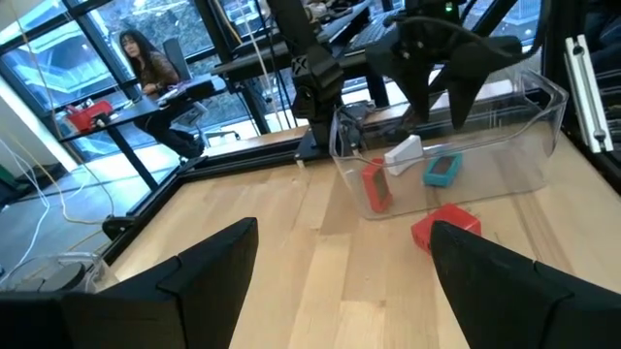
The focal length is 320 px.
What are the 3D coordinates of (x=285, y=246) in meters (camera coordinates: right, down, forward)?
(-0.038, 0.095, 0.432)

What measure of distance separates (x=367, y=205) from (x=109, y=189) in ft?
12.73

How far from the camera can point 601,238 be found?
0.958 feet

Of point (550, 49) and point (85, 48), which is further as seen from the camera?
point (85, 48)

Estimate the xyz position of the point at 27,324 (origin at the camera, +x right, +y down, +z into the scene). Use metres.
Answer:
(-0.033, 0.017, 0.036)

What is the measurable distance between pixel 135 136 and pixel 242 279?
4.15 m

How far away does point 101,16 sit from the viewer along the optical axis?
3.33 metres

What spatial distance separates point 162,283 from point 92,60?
462.9 centimetres

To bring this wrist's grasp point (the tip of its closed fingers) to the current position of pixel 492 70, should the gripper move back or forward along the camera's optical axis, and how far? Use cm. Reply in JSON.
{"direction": "forward", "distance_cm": 18.9}

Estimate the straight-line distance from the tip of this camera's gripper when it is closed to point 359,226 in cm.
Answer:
31.5

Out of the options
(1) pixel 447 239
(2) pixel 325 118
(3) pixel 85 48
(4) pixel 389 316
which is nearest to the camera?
(1) pixel 447 239

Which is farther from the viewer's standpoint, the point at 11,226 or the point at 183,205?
the point at 11,226

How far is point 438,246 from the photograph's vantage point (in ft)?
0.33

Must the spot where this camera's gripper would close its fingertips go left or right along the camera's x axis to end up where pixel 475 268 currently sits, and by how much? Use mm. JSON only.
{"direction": "right", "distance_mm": 31}

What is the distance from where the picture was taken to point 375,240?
1.266 ft

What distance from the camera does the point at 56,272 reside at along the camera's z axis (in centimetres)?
37.0

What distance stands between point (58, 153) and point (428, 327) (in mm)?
5636

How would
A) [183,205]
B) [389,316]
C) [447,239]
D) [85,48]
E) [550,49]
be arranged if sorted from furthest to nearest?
[85,48] → [183,205] → [550,49] → [389,316] → [447,239]

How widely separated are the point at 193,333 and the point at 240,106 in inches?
136.57

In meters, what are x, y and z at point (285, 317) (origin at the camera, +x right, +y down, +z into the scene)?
(-0.030, 0.151, 0.337)

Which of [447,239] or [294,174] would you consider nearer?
[447,239]

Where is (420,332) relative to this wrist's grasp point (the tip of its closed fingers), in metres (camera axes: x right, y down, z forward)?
(0.085, 0.118, 0.168)

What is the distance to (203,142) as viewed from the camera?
3249 millimetres

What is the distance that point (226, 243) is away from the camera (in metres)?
0.08

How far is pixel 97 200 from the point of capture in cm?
327.9

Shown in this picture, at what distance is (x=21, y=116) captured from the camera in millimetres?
4121

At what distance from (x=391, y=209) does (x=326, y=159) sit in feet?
0.72
